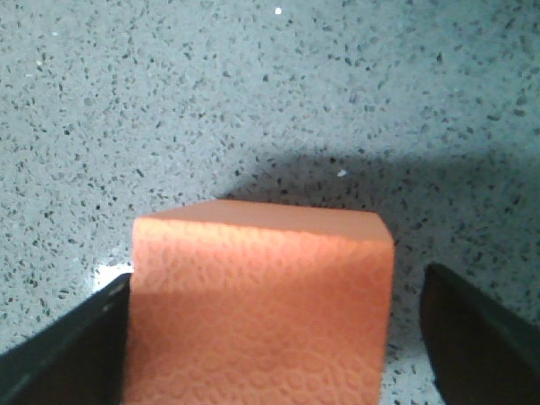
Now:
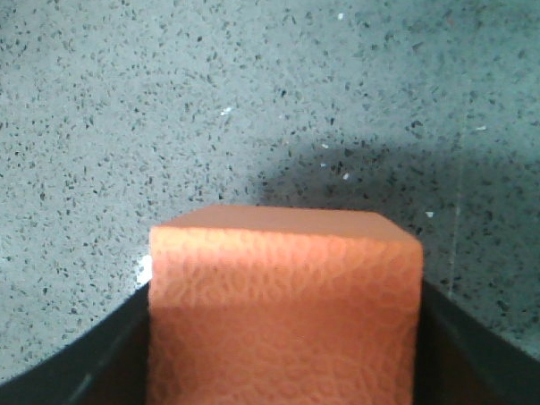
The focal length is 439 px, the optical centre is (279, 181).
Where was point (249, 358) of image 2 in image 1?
moved
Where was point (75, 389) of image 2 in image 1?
on the gripper
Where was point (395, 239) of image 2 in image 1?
moved
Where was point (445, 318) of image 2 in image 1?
on the gripper
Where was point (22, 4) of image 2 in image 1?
out of view
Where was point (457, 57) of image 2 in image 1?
out of view
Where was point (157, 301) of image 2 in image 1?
moved
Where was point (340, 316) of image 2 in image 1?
moved
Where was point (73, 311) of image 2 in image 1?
out of view
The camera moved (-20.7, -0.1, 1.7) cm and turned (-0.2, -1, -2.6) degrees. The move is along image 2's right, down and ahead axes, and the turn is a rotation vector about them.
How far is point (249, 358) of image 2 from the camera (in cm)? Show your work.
Match in image 1: it moved, so can't triangulate
Estimated depth ~ 9.0 cm
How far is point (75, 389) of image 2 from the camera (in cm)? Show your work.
Match in image 1: it moves with the camera, so can't triangulate
Estimated depth ~ 6.5 cm
